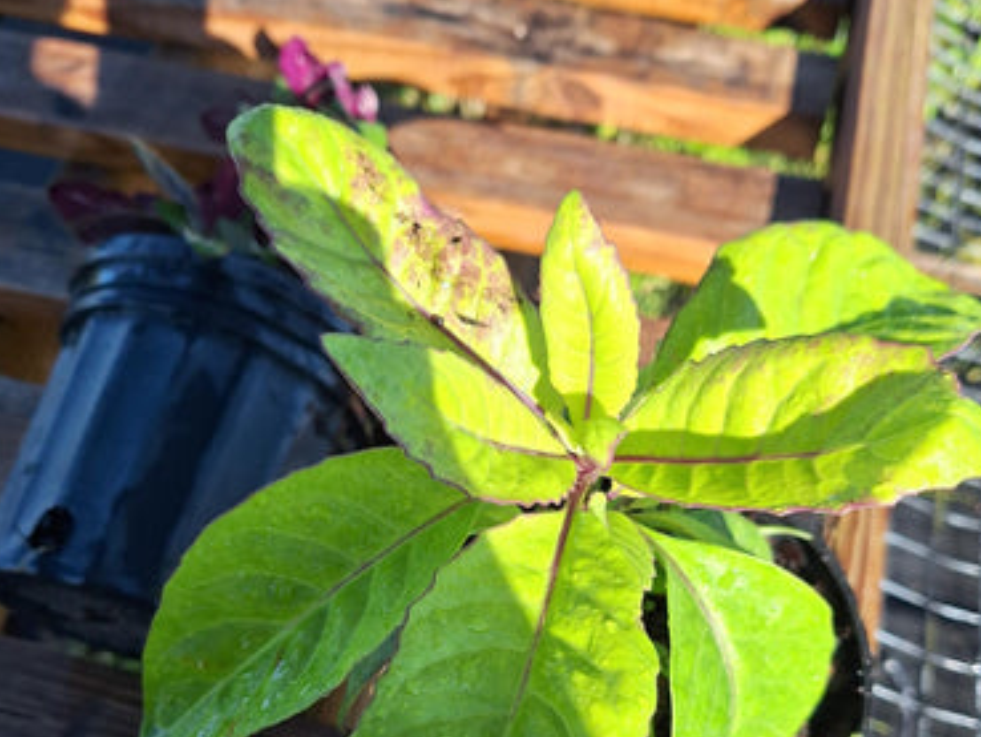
Operator: What distance is there between the plant rosette at column 546, row 546 and the surface at column 889, row 296 (cm)? Round it. Answer in JSON.
Robot: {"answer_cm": 15}
Operator: Judge whether the wooden slat at column 612, row 184 lies more than 160 cm away from the camera. Answer in JSON.
Robot: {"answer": false}
Operator: Out of the surface at column 442, row 22 and the plant rosette at column 546, row 546, which is closer in? Answer in JSON.
Robot: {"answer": "plant rosette at column 546, row 546"}
Operator: The surface at column 889, row 296 — depth (cm)? Round it. Answer in JSON.
Robot: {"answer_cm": 41}
Operator: Which one's further back, the surface at column 291, row 315 or the surface at column 232, row 687? Answer in JSON.
Robot: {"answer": "surface at column 291, row 315"}
Operator: How far off is the surface at column 291, row 315 from the wooden slat at column 612, row 184 (cm)? Round it. Answer in JSON.
Robot: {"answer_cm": 23}
